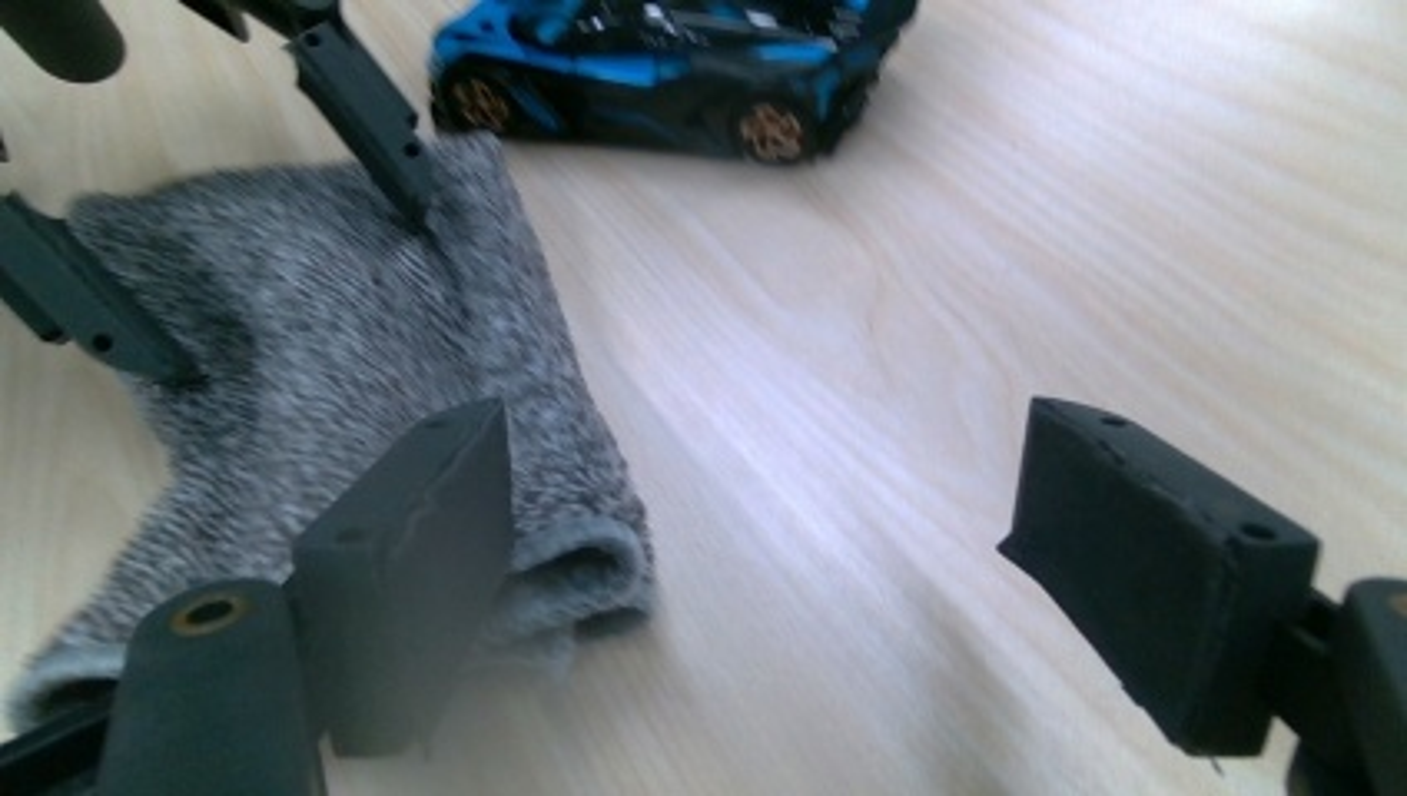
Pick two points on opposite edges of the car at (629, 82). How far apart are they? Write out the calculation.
Real size ≈ 12.6 cm
Endpoints: (433, 82), (874, 82)
Size in the image = 874 - 433 = 441 px
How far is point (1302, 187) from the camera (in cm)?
17.5
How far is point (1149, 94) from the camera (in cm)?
19.9
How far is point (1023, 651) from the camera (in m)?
0.125
